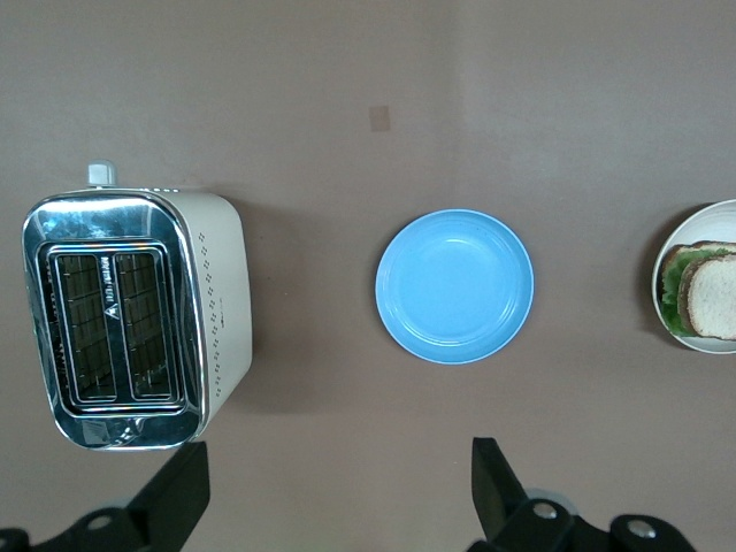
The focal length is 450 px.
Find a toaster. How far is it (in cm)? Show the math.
Pixel: (136, 270)
Opposite edges: (129, 189), (152, 448)
Size in the image = sqrt((152 - 129)**2 + (448 - 189)**2) = 260 px
True size ~ 24.6 cm
Depth = focal length * true size / size in the image = 450 * 24.6 / 260 = 42.6 cm
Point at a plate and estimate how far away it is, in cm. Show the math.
Pixel: (455, 276)
Opposite edges: (376, 286), (533, 286)
Size in the image = 533 - 376 = 157 px
True size ~ 19.7 cm
Depth = focal length * true size / size in the image = 450 * 19.7 / 157 = 56.5 cm
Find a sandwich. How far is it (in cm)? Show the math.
Pixel: (698, 270)
Opposite edges: (698, 243), (698, 336)
Size in the image = 336 - 243 = 93 px
True size ~ 11.8 cm
Depth = focal length * true size / size in the image = 450 * 11.8 / 93 = 57.1 cm
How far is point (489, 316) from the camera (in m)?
0.578
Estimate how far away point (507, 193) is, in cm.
56.0
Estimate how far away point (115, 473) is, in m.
0.631
